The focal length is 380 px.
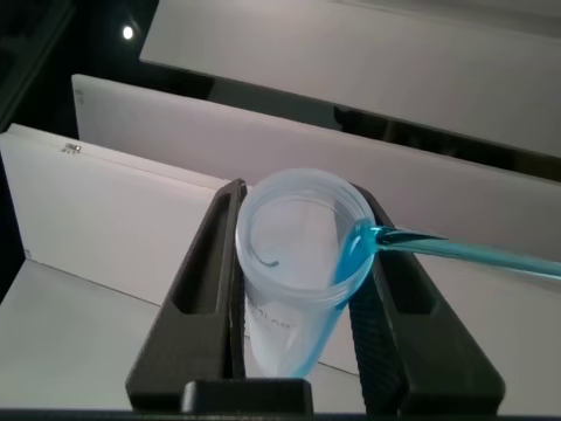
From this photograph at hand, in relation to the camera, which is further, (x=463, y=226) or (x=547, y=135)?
(x=547, y=135)

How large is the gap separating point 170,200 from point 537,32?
1449 mm

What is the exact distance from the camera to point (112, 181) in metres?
0.918

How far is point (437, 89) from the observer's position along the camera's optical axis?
1374 mm

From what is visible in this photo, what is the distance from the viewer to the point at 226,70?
1.474 m

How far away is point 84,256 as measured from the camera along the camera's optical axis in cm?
110.2

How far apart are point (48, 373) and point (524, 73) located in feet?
5.969

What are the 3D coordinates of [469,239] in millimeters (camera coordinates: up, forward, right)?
(-73, 1003, 483)

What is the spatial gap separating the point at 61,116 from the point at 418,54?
2.151 meters

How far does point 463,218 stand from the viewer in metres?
0.990

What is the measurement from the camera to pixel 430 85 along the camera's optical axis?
1.377 m

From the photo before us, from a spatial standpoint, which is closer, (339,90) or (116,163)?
(116,163)

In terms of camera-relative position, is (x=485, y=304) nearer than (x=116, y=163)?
Yes

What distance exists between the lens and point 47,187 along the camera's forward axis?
99.2cm

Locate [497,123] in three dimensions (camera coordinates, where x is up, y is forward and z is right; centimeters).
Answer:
(30.1, 134.7, 74.5)

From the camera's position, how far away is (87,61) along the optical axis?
7.791 feet

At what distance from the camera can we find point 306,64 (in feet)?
4.685

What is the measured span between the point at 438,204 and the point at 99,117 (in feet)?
3.339

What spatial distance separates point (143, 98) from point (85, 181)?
30.4cm

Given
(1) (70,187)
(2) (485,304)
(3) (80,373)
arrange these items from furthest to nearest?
(3) (80,373), (1) (70,187), (2) (485,304)

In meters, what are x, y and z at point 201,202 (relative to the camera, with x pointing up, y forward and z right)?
(0.018, 0.880, -0.187)

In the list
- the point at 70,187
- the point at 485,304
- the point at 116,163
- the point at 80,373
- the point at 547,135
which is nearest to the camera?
the point at 485,304

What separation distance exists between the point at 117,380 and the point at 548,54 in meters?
1.751
